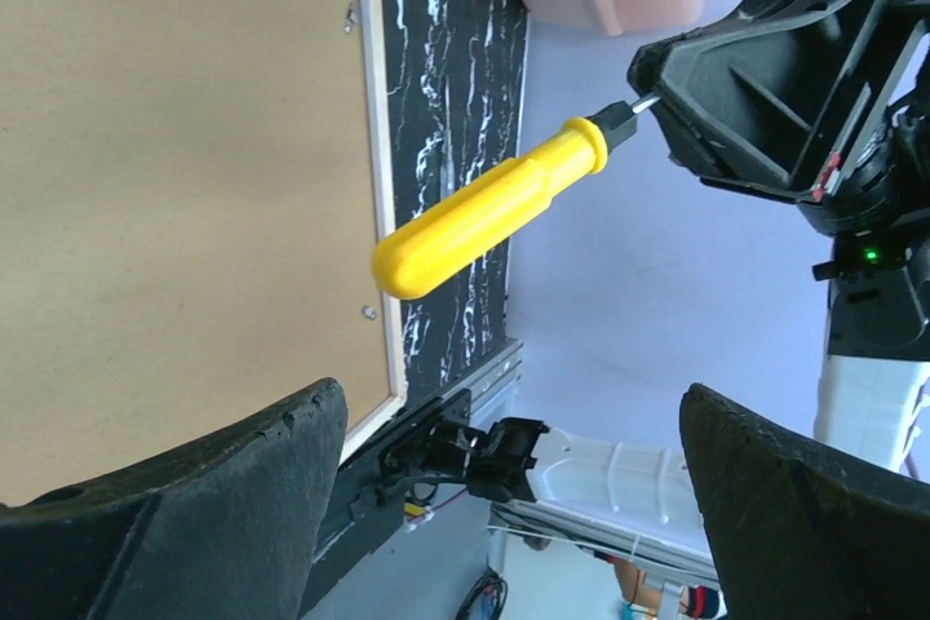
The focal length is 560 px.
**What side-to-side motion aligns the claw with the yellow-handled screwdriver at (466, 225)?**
1.2 cm left

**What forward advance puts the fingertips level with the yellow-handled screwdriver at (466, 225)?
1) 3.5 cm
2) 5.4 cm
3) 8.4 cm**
1

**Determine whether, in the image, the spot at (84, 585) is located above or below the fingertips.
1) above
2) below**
2

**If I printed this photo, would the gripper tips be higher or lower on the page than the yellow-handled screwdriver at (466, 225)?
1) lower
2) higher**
1

